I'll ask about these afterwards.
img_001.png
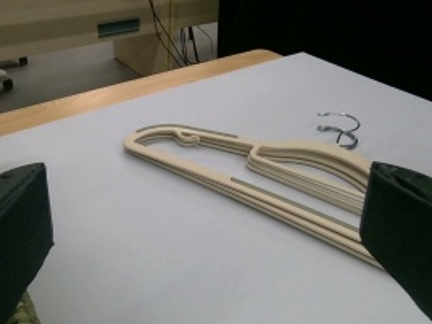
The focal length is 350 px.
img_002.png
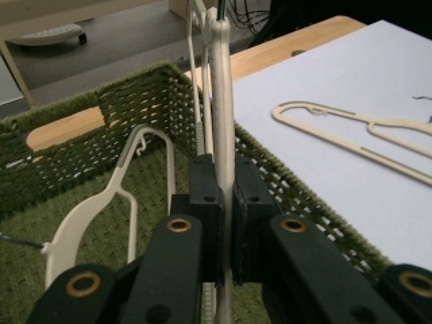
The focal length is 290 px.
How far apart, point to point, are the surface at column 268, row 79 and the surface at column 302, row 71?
About 7.3cm

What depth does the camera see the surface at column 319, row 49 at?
About 61.4cm

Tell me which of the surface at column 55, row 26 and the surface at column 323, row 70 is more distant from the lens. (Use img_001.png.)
The surface at column 55, row 26

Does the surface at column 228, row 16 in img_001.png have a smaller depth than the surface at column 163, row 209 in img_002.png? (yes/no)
No

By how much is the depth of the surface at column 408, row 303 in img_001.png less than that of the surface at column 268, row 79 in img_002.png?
24.6cm

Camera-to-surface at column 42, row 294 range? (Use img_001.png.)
About 24.5cm

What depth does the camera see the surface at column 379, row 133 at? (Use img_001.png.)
About 49.6cm

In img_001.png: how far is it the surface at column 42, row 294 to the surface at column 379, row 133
About 44.6cm

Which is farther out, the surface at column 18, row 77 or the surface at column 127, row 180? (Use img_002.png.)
The surface at column 18, row 77

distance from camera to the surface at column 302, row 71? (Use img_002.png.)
About 55.7cm

